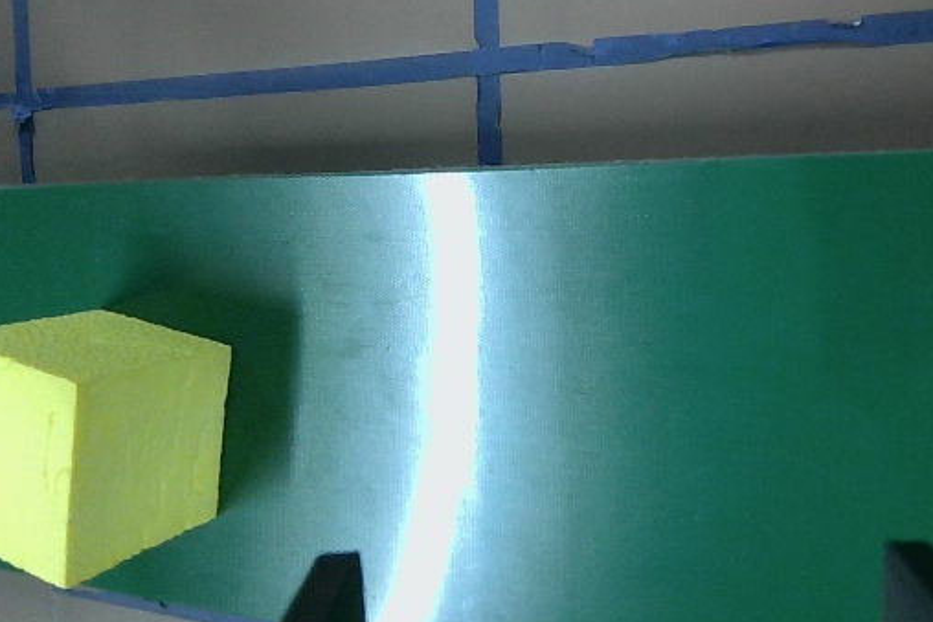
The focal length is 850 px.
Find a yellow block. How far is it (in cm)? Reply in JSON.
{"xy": [83, 443], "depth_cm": 23.9}
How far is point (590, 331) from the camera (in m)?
0.24
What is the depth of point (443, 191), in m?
0.25
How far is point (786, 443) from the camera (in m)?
0.22
